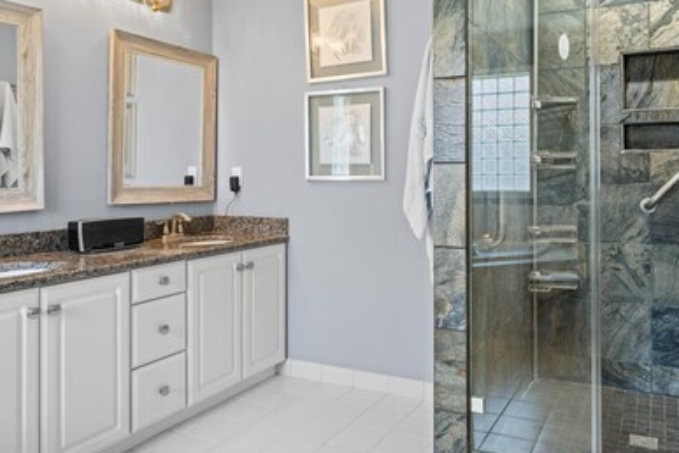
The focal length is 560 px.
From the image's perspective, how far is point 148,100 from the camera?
3.20 metres

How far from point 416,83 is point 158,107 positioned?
4.92 feet

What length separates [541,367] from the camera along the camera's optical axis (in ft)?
8.17

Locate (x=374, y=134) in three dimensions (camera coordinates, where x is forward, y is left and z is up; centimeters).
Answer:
(308, -20, 52)

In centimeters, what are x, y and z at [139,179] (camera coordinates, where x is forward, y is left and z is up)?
(319, 110, 27)

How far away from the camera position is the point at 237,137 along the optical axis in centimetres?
357

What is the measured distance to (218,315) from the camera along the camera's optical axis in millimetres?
2978

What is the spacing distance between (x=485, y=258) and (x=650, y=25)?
165 centimetres

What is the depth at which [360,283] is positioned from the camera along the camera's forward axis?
322cm

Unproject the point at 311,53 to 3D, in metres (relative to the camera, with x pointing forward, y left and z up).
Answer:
(3.23, 0.16, 1.03)

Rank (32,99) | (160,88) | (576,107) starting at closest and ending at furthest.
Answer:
(576,107) → (32,99) → (160,88)

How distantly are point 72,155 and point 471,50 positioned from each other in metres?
2.03

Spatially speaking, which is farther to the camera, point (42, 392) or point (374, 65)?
point (374, 65)

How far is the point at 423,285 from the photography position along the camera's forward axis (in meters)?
3.02

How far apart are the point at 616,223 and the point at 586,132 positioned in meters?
1.06

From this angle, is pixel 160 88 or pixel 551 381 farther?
pixel 160 88

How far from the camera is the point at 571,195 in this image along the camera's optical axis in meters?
2.19

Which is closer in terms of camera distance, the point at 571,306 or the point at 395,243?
the point at 571,306

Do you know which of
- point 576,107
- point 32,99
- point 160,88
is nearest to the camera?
point 576,107

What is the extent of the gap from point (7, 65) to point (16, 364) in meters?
1.32

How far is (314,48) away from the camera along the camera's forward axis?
3.22 m

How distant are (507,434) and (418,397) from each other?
917mm

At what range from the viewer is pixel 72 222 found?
2779mm
